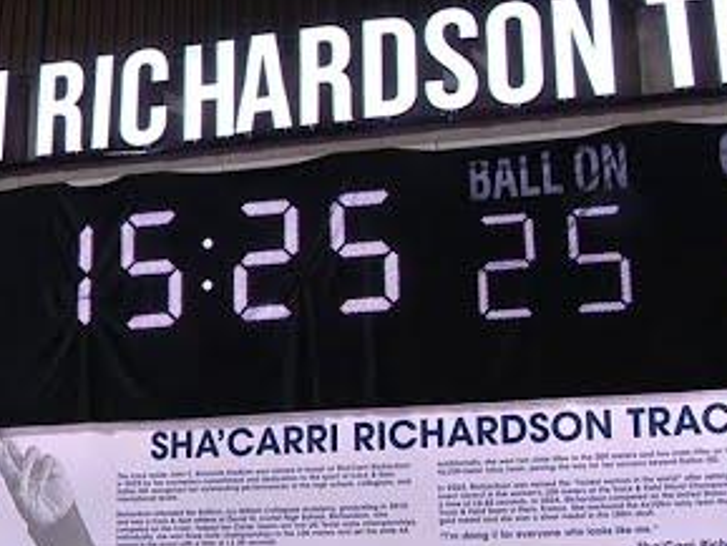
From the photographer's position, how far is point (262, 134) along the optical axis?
8105 mm

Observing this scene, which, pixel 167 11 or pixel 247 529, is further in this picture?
pixel 167 11

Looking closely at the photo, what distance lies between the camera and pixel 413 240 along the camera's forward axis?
7.18 m

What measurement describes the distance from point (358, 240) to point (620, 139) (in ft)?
5.37

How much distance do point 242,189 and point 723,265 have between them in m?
2.86

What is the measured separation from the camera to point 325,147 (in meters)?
8.05

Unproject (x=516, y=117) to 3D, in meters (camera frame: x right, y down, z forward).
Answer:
(0.97, -1.00, 7.84)

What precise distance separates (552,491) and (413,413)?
92cm

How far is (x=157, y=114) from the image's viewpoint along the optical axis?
8.33 metres

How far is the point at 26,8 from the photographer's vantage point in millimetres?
9326

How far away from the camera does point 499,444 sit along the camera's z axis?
7108 mm

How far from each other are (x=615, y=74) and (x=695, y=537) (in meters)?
2.91

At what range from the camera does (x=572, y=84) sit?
7.81 metres

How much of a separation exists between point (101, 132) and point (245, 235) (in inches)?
65.6

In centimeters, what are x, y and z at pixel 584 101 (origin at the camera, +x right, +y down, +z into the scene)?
(139, -108, 777)

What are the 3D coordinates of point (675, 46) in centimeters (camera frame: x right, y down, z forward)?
(193, -141, 772)

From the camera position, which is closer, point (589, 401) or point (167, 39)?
point (589, 401)

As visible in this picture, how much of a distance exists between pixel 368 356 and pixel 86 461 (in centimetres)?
200

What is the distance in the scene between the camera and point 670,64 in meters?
7.74

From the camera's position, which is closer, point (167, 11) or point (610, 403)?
point (610, 403)

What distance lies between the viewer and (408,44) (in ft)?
26.5
